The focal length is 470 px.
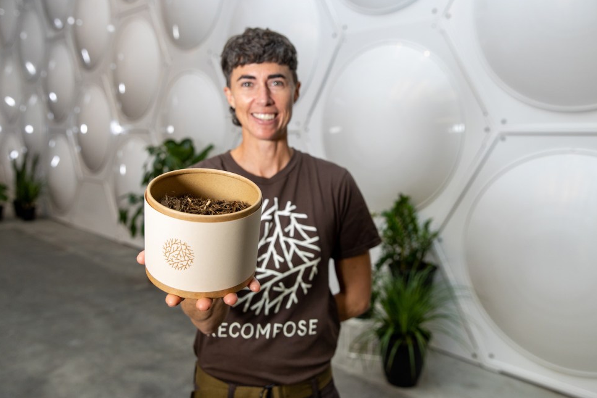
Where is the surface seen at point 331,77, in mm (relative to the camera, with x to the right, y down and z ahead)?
(201, -741, 2836)

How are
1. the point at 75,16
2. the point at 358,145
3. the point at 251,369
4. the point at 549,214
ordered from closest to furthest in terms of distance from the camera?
the point at 251,369 < the point at 549,214 < the point at 358,145 < the point at 75,16

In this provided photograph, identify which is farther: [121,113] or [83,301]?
[121,113]

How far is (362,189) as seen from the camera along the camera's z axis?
8.87 feet

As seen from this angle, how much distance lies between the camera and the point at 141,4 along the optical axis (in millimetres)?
4217

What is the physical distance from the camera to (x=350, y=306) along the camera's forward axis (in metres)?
1.17

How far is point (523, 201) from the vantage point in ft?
7.02

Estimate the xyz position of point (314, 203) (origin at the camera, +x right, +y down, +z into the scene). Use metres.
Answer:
(0.04, 0.01, 1.02)

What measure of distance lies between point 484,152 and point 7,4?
22.4 ft

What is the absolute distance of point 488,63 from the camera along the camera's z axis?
2223 millimetres

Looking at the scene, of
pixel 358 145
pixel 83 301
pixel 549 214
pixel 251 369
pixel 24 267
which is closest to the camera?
pixel 251 369

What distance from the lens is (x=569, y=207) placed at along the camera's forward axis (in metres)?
2.00

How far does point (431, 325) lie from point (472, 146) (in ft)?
3.26

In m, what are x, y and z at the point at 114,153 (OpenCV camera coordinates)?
(-1.89, -0.46, 4.79)

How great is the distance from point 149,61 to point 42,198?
3103mm

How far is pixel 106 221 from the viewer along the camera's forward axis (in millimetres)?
5052

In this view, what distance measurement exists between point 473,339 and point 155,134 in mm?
3134

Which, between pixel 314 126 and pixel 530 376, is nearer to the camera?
pixel 530 376

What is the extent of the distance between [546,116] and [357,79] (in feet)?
3.33

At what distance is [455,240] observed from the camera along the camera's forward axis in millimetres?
2464

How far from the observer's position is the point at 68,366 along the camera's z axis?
2.50 m

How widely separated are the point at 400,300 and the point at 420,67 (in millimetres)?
1191

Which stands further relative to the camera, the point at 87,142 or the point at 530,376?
the point at 87,142
